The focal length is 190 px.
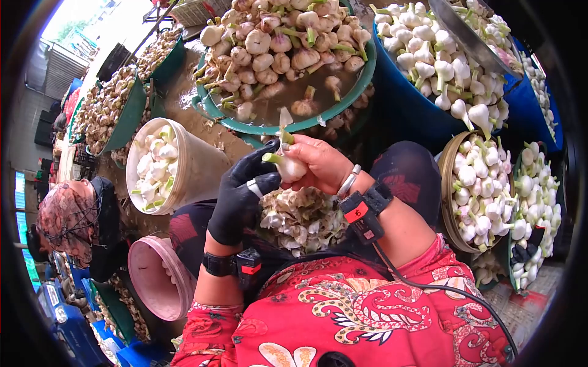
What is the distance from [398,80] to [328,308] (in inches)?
20.80

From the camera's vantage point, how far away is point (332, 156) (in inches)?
10.09

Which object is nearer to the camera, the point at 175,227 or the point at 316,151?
the point at 316,151

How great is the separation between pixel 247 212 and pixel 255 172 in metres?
0.065

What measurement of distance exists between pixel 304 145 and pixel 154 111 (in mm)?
958

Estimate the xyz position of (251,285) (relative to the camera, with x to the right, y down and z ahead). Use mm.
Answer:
(-66, 174, 259)

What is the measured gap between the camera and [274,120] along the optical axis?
1.429 feet

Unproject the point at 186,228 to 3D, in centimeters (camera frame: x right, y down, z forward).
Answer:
(-21.3, 10.3, 32.3)

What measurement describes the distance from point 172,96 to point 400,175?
127.6 cm

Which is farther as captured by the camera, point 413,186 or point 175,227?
point 175,227

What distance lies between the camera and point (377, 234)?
0.213 meters

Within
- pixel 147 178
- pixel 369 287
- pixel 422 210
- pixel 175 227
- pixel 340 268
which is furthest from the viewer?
pixel 147 178

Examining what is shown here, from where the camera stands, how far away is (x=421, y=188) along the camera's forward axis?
0.246 m

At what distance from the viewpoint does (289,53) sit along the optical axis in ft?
1.221

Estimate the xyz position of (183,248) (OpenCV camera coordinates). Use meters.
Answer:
(-0.223, 0.147, 0.319)

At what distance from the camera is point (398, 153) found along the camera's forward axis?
280 mm

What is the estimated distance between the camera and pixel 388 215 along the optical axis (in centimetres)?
23.2

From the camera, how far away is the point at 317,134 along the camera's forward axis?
55.7 centimetres

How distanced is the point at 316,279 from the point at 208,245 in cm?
17.3

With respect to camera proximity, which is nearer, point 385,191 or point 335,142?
point 385,191

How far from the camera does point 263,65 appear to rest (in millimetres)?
364

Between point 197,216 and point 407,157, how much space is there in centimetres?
40.9

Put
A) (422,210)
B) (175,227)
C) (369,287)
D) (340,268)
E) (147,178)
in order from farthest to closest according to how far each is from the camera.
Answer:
(147,178), (175,227), (340,268), (422,210), (369,287)
